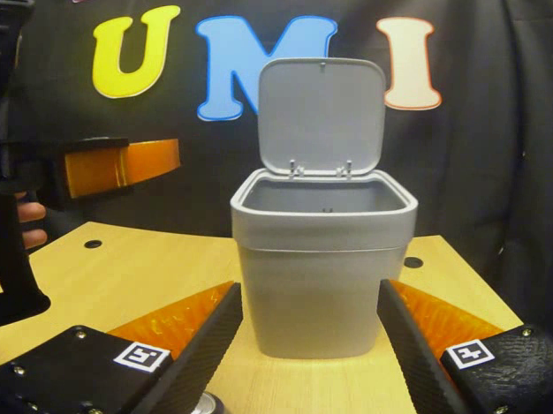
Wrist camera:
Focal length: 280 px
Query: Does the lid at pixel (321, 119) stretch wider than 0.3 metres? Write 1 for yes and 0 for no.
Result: 0
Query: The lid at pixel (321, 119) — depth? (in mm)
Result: 425 millimetres
